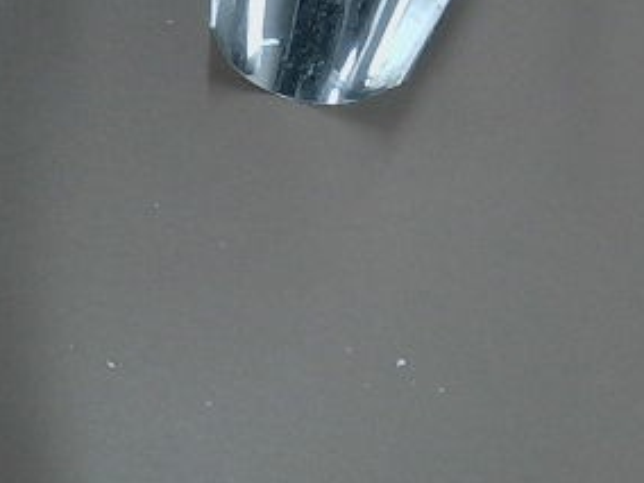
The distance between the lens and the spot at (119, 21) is 36.3 centimetres.
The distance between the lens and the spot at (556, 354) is 38.8 centimetres.
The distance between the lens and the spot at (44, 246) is 36.2 centimetres.
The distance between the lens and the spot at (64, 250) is 36.3 centimetres.
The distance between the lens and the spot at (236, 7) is 35.2 centimetres.
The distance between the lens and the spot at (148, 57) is 36.5 centimetres.
